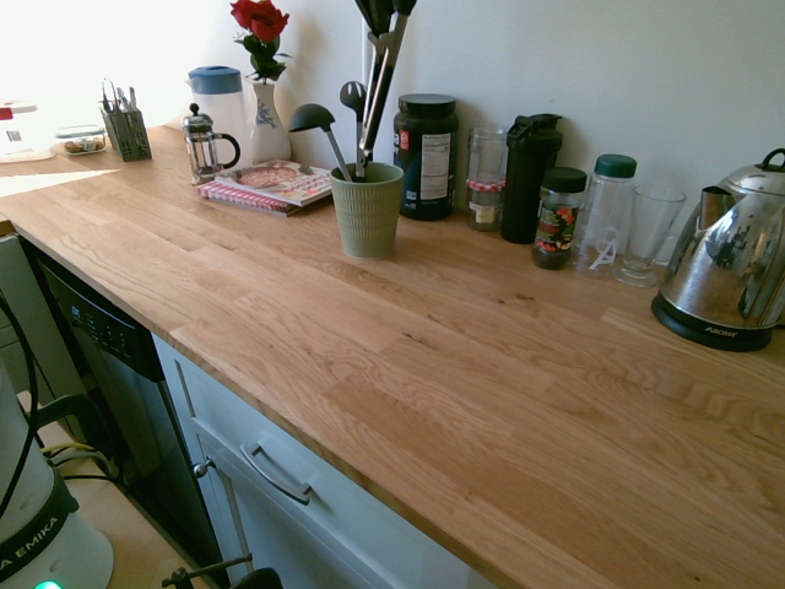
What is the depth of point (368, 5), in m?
0.69
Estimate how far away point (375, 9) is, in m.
0.69
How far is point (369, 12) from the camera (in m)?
0.70
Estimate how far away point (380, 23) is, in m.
0.71
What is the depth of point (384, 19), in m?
0.71
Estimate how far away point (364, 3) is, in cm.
69.4
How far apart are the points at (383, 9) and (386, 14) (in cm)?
1.2
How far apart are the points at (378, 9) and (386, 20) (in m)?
0.03
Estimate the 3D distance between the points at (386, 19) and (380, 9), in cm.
2.1
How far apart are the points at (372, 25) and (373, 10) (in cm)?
2.6
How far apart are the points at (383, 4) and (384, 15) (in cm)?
1.5
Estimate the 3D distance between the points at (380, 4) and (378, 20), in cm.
2.0
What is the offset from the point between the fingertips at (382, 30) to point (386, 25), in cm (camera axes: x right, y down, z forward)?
0.7, -0.3, -0.9
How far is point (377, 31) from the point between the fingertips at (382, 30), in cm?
1.2
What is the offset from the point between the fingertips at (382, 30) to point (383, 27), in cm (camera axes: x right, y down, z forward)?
0.2, 0.3, -1.2
